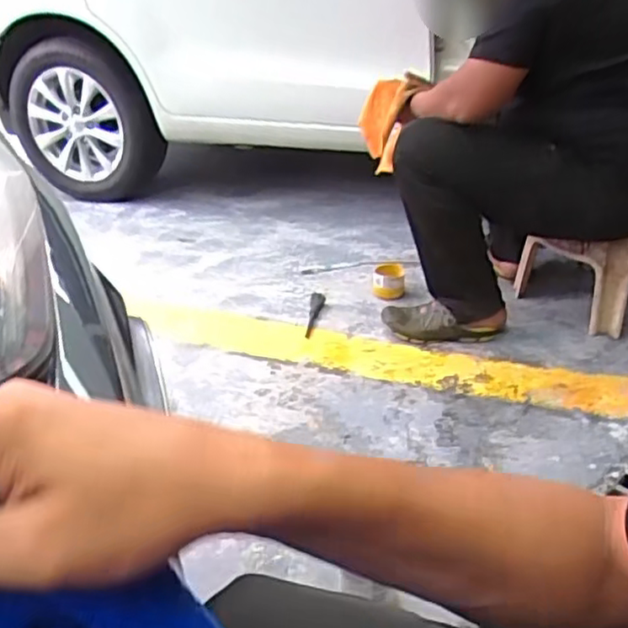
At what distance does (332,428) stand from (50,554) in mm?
1086

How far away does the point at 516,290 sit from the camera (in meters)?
1.665

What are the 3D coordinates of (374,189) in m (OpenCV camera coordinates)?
(0.230, -0.474, 2.483)

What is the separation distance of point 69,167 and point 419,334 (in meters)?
1.581

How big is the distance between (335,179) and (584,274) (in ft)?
3.650

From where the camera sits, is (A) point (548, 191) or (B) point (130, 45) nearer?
(A) point (548, 191)

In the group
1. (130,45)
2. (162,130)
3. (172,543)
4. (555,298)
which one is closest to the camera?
(172,543)

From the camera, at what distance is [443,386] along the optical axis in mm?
1401

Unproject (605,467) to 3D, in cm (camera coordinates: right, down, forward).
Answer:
(51.8, 27.3, 115.7)

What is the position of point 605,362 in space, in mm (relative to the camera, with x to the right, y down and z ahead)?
(643, 107, 1434)

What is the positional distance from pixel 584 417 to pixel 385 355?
0.446 metres

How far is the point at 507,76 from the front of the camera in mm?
1470

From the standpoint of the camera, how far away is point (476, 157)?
134.8 centimetres

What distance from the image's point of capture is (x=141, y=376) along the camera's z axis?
67.0 cm

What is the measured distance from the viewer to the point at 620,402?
4.294ft

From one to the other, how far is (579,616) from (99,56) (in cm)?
224.8

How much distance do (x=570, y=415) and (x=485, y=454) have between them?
0.711 ft

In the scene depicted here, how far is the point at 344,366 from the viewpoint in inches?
58.68

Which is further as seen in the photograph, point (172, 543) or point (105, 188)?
point (105, 188)

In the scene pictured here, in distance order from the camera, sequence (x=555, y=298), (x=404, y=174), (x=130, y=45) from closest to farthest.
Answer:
(x=404, y=174) < (x=555, y=298) < (x=130, y=45)

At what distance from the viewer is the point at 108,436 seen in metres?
0.246

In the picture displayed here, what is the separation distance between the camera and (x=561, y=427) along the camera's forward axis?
126.3 centimetres

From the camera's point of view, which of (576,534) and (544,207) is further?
(544,207)
